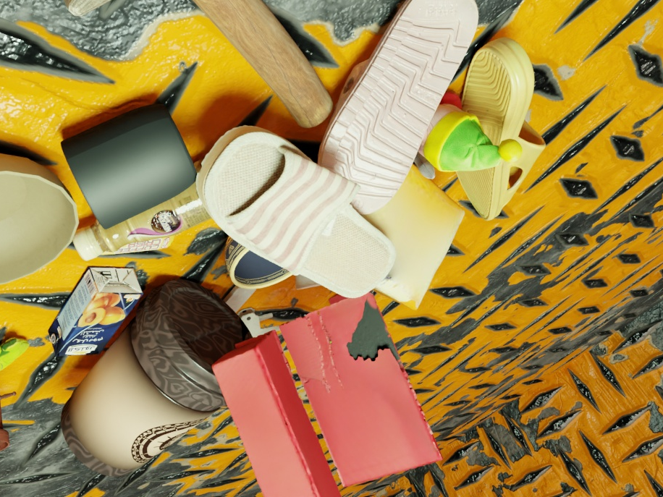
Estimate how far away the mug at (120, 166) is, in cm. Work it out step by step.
Edges: (79, 187), (182, 139)
True span parallel to the image plane ~ 10.4 cm
Span in pixels = sqrt((182 - 79)**2 + (187 - 139)**2) = 114 px
Focal length ~ 660 px
Depth = focal length * true span / span in pixels = 660 * 10.4 / 114 = 60.2 cm
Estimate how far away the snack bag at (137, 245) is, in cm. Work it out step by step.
Edges: (102, 253), (171, 241)
True span parallel to the image plane ~ 7.7 cm
Span in pixels = sqrt((171 - 102)**2 + (253 - 241)**2) = 70 px
Depth = focal length * true span / span in pixels = 660 * 7.7 / 70 = 72.6 cm
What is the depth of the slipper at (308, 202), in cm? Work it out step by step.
Edges: (205, 155), (389, 272)
True span parallel to the image plane ~ 20.9 cm
Span in pixels = sqrt((389 - 205)**2 + (272 - 155)**2) = 218 px
Depth = focal length * true span / span in pixels = 660 * 20.9 / 218 = 63.3 cm
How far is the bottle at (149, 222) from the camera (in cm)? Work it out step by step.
Edges: (79, 254), (203, 205)
True span parallel to the image plane ~ 13.5 cm
Span in pixels = sqrt((203 - 79)**2 + (254 - 205)**2) = 133 px
Depth = focal length * true span / span in pixels = 660 * 13.5 / 133 = 67.0 cm
